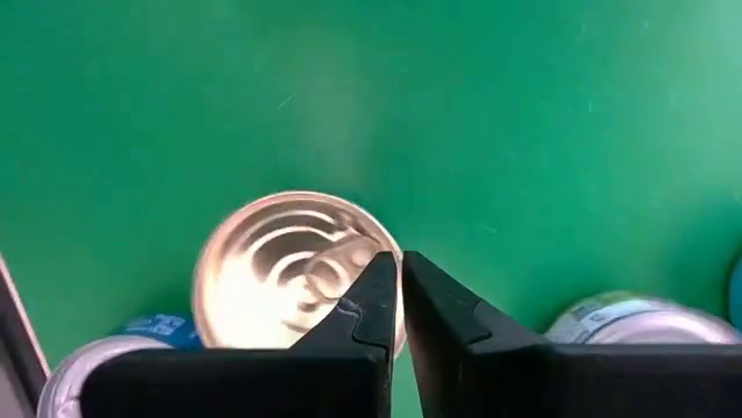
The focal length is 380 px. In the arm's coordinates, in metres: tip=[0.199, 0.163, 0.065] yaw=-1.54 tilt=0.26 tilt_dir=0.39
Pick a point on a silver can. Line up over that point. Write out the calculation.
Silver can: at (617, 317)
Spot straight below the gripper: (406, 229)
Error right in the picture: about 0.091 m
Error up in the picture: about -0.033 m
Picture right, in the arm's axes = (cos(yaw), sin(yaw)) = (cos(-1.54), sin(-1.54)) = (0.031, -1.000)
Picture up, in the arm's axes = (-sin(yaw), cos(yaw)) = (1.000, 0.031)
Move = error right * picture right + error up * picture up = 0.091 * (0.031, -1.000) + (-0.033) * (1.000, 0.031) = (-0.030, -0.092) m
Goal = tip + move = (0.199, 0.163) + (-0.030, -0.092) = (0.169, 0.071) m
Length of the move = sqrt((-0.030)^2 + (-0.092)^2) = 0.097 m
Already lined up (within 0.02 m)? 0.097 >= 0.02, so no
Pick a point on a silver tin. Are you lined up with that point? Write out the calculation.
Silver tin: at (60, 395)
Spot straight below the gripper: (406, 229)
Error right in the picture: about -0.152 m
Error up in the picture: about -0.071 m
Picture right, in the arm's axes = (cos(yaw), sin(yaw)) = (cos(-1.54), sin(-1.54)) = (0.031, -1.000)
Picture up, in the arm's axes = (-sin(yaw), cos(yaw)) = (1.000, 0.031)
Move = error right * picture right + error up * picture up = -0.152 * (0.031, -1.000) + (-0.071) * (1.000, 0.031) = (-0.076, 0.150) m
Goal = tip + move = (0.199, 0.163) + (-0.076, 0.150) = (0.123, 0.313) m
Length of the move = sqrt((-0.076)^2 + 0.150^2) = 0.168 m
Lined up (within 0.02 m)? 0.168 >= 0.02, so no
